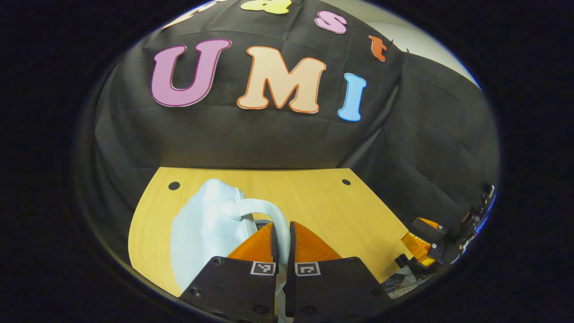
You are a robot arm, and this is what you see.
**How long would a straight line from the surface at column 330, row 125 to the surface at column 184, row 152 be?**
27.2 inches

**How long would a straight line from the surface at column 238, row 263 to the surface at column 221, row 75 be?**
21.1 inches

**How long would a straight line from the surface at column 364, row 120 to the surface at column 358, row 118 be?**
2.4 inches

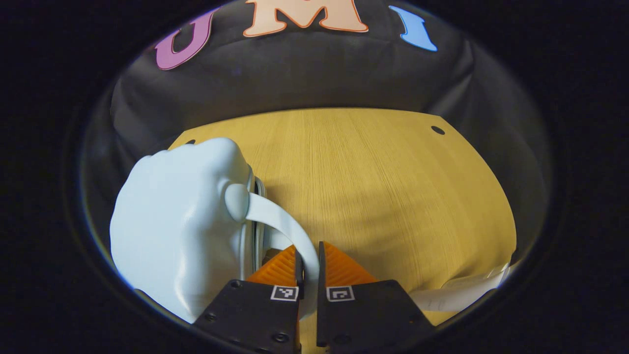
**How long would a straight line from the surface at column 325, row 129 to the wooden table @ column 383, row 196 be?**
9.7 inches

**How long would a straight line from the surface at column 346, row 155 to the surface at column 183, row 213 be?**
11.7 inches

**How long would a straight line from the surface at column 367, row 228 to the surface at column 385, row 238 be?**
1.3 inches

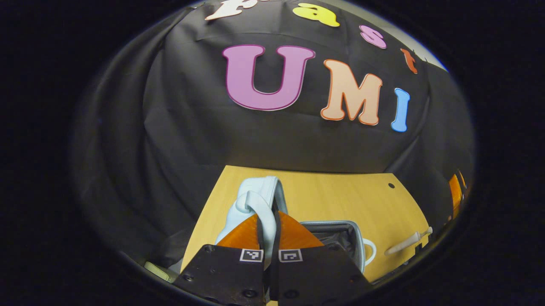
**How long would a straight line from the raised lid @ column 255, row 199 to the wooden table @ column 340, row 195 be?**
21.2 inches

**How long would a straight line from the surface at column 353, row 230 to the surface at column 327, row 236 be?**
3.4 inches

**How long would a straight line from the surface at column 341, row 145 to the surface at column 273, row 149 be?**
12.8 inches

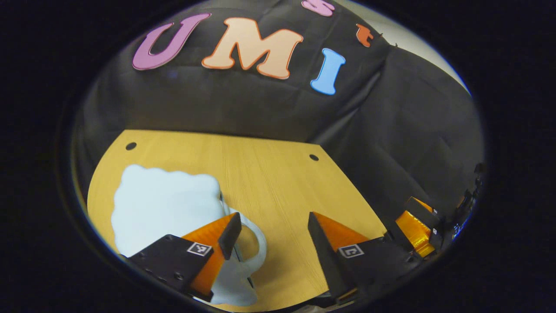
**How long would a straight line from the surface at column 377, row 89 to the wooden table @ column 278, row 174 be?**
35.2 inches

**How long would a straight line from the surface at column 329, row 73 to the surface at column 264, row 182 be?**
24.9 inches

**How long would a straight line from the surface at column 327, row 207 to the surface at column 294, row 178 be?**
6.8 inches

